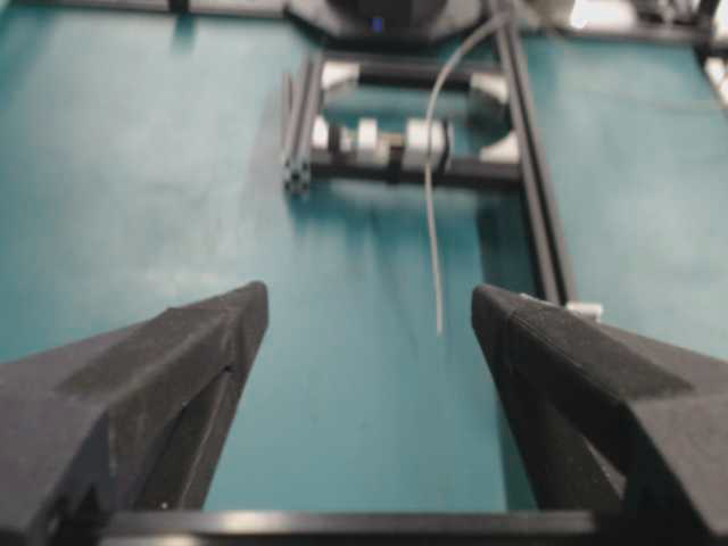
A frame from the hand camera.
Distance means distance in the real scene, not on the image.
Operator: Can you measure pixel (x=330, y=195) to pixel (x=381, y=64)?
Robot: 151 mm
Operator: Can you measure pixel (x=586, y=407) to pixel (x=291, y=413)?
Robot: 307 mm
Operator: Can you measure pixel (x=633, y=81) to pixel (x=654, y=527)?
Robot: 662 mm
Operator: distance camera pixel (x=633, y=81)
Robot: 671 mm
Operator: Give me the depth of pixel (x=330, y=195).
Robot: 529 mm
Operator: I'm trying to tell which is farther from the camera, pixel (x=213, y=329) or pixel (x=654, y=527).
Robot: Pixel (x=213, y=329)
